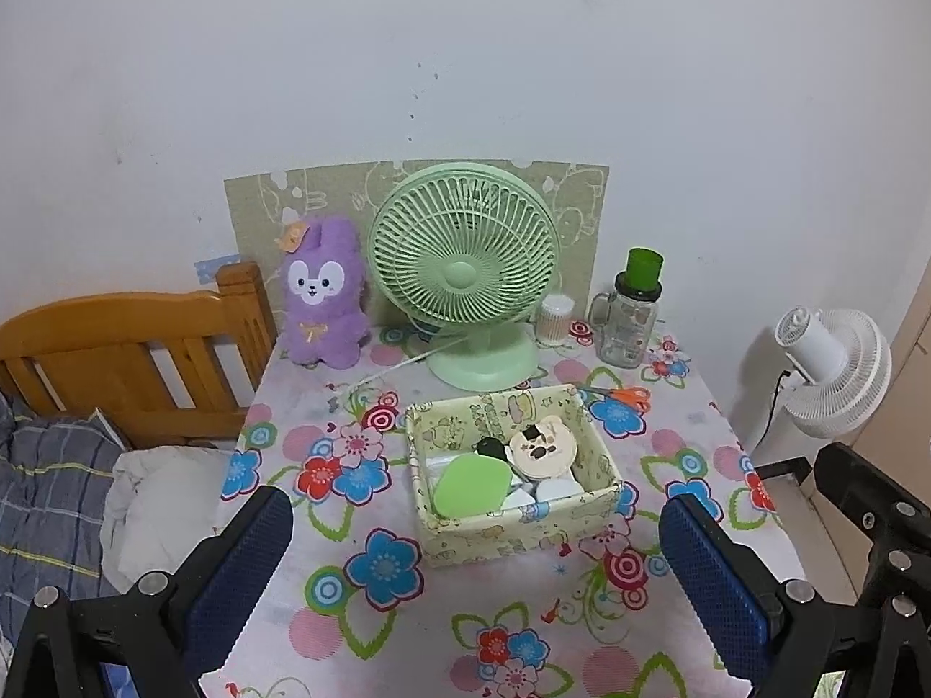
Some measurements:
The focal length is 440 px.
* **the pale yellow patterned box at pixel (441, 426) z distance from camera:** 19.6 in
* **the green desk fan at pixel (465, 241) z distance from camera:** 17.5 in
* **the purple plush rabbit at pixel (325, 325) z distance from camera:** 24.7 in
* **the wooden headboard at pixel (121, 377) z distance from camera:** 28.6 in
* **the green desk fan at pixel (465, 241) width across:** 8.4 in
